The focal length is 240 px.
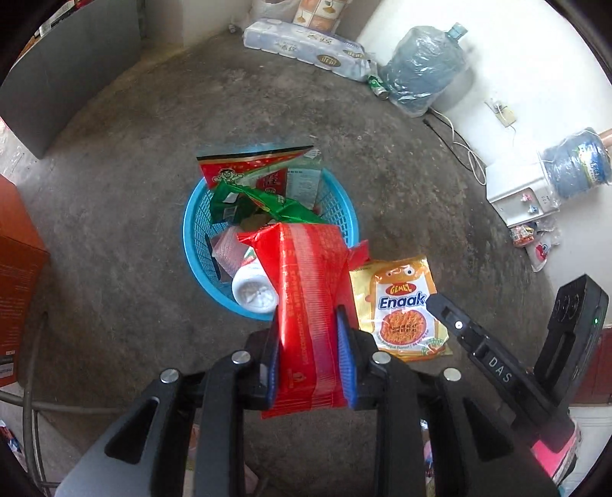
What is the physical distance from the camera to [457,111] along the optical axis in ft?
2.612

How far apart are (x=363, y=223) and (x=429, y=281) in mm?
443

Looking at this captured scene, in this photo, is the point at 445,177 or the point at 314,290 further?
the point at 445,177

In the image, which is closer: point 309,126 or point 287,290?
point 287,290

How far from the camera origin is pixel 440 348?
0.545 ft

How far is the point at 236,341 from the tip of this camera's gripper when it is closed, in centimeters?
39.6

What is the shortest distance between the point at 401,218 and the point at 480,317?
21.11 inches

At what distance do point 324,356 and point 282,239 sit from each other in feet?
0.203

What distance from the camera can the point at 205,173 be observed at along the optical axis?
0.271m

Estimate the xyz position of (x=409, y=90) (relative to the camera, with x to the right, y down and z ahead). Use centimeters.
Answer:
(40.4, -65.5, 68.1)

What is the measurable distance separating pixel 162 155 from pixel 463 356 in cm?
114.8

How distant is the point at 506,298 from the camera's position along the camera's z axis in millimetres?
812

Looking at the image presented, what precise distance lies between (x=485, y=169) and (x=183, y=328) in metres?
1.455

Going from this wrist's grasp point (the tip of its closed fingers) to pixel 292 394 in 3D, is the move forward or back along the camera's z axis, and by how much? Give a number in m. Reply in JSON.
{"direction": "back", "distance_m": 0.039}

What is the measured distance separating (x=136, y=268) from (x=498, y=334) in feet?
4.373

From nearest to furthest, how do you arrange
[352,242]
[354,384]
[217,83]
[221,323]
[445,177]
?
[354,384]
[352,242]
[221,323]
[217,83]
[445,177]

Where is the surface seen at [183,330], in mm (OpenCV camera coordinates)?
(-262, 153, 437)

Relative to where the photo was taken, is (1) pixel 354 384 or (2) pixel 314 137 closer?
(1) pixel 354 384

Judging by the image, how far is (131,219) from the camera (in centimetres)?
43.5

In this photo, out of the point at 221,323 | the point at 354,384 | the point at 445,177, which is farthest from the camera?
the point at 445,177

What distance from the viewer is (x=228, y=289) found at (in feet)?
1.005

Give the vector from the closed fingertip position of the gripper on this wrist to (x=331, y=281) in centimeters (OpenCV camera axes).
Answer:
(1.3, -2.3, -1.1)

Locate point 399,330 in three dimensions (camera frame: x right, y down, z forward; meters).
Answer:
(0.081, 0.063, 0.188)

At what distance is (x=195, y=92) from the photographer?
52.8 cm

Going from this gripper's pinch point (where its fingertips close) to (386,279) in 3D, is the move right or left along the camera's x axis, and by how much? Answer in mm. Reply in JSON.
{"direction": "right", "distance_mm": 72}

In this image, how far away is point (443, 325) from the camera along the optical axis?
17.1 centimetres

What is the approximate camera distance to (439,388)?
0.202 feet
